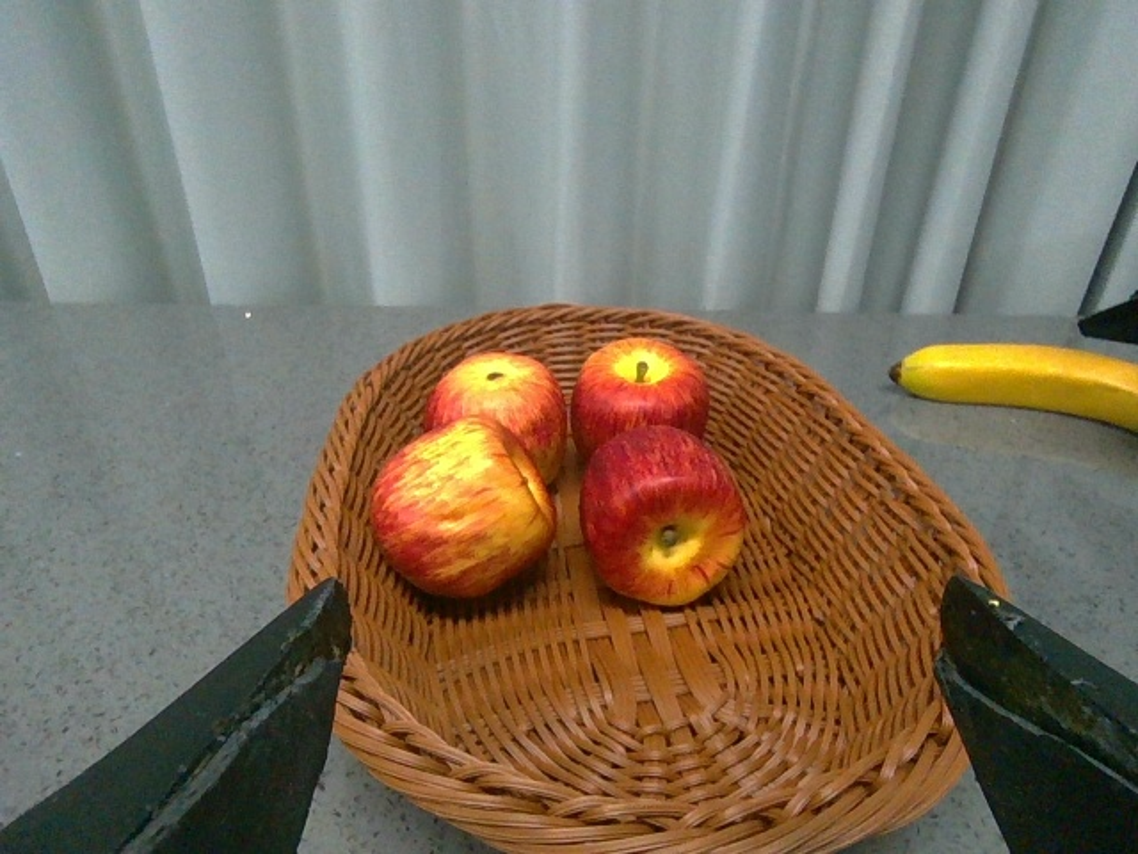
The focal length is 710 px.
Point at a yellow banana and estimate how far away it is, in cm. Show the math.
Pixel: (1021, 379)
Edges: (1013, 406), (1023, 343)
Span in the image = √((1023 - 1013)² + (406 - 343)²) = 64 px
Physical span ≈ 4.3 cm
Distance = focal length · physical span / span in the image = 710 · 4.3 / 64 = 47.7 cm
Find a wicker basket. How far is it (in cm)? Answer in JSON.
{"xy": [836, 712], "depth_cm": 24.4}
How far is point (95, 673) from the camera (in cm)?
27.0
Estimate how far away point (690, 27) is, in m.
0.549
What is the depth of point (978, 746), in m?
0.089
